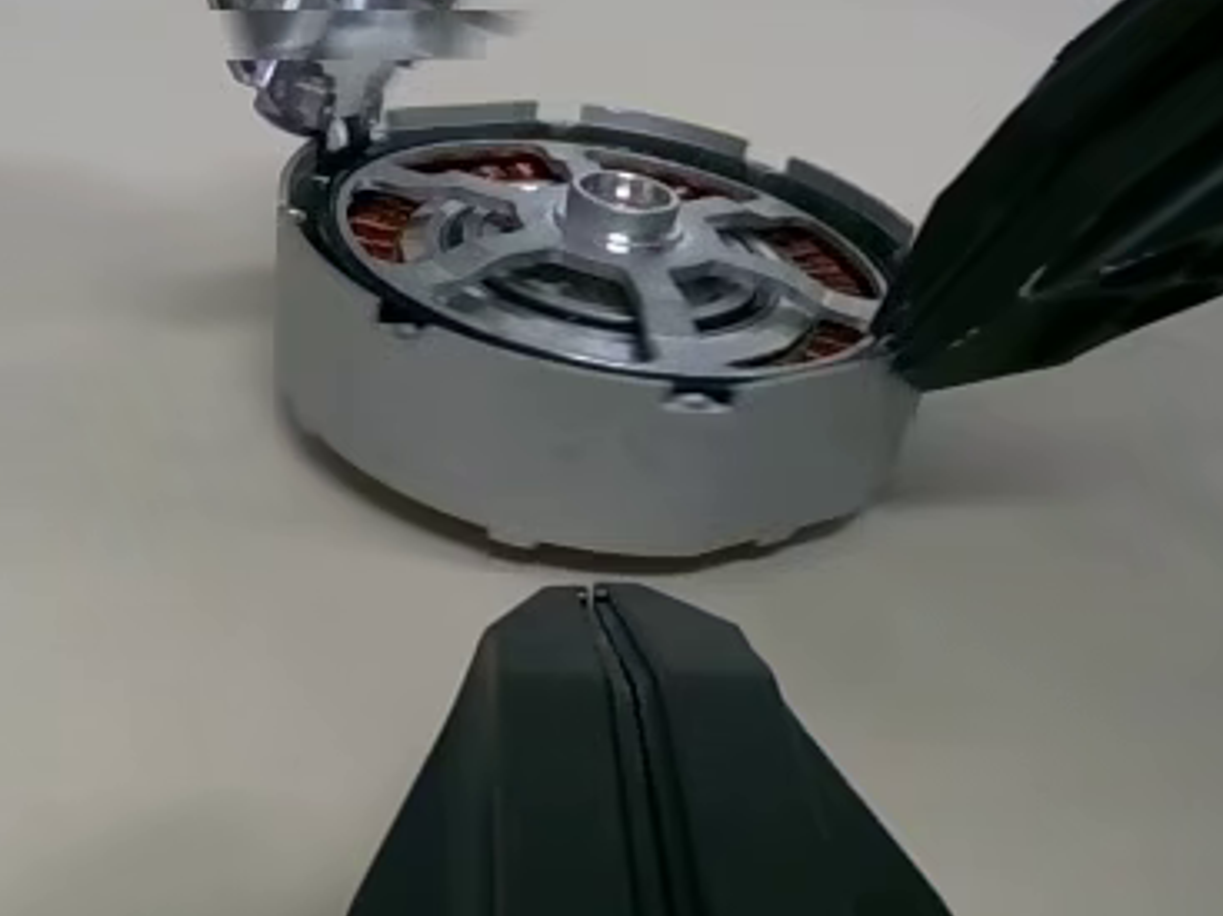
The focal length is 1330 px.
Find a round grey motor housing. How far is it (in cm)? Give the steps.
Position in the image: (588, 334)
Endpoints: (277, 310), (886, 350)
Size in pixels = √((886 − 277)² + (350 − 310)²) = 610 px
Physical size ≈ 8.0 cm
Distance from the camera = focal length × physical size / size in pixels = 1330 × 8.0 / 610 = 17.4 cm
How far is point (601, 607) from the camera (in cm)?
8.8
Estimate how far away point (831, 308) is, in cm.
17.9
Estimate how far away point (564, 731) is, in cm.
7.2
